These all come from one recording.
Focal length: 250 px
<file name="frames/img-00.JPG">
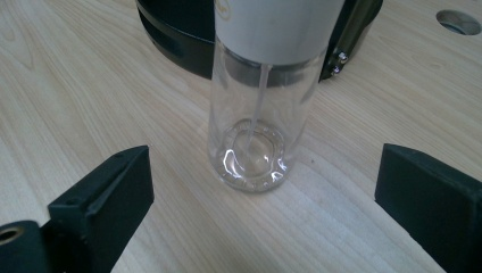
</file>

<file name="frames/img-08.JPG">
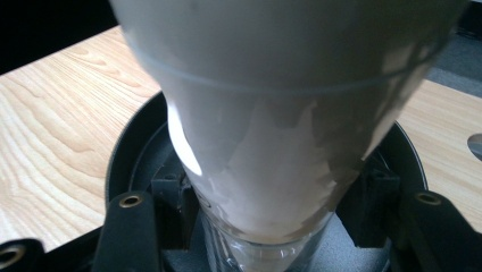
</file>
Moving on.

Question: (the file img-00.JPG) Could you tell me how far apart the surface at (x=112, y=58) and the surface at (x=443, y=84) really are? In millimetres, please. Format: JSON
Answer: {"value_mm": 314}

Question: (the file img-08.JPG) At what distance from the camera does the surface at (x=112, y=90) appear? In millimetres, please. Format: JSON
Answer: {"value_mm": 316}

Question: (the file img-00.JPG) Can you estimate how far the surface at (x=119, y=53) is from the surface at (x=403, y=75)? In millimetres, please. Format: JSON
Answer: {"value_mm": 271}

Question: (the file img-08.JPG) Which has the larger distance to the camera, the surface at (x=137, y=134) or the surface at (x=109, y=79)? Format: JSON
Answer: {"value": "surface at (x=109, y=79)"}

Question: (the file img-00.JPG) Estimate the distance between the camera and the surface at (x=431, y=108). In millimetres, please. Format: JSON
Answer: {"value_mm": 218}

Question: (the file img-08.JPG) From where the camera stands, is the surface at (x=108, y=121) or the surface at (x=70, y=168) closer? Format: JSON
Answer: {"value": "surface at (x=70, y=168)"}

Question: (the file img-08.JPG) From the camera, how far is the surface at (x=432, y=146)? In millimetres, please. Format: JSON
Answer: {"value_mm": 254}

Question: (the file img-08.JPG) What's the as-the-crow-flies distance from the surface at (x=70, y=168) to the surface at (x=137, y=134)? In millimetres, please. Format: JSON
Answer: {"value_mm": 76}

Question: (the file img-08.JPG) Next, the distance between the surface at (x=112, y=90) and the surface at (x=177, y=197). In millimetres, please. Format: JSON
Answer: {"value_mm": 295}

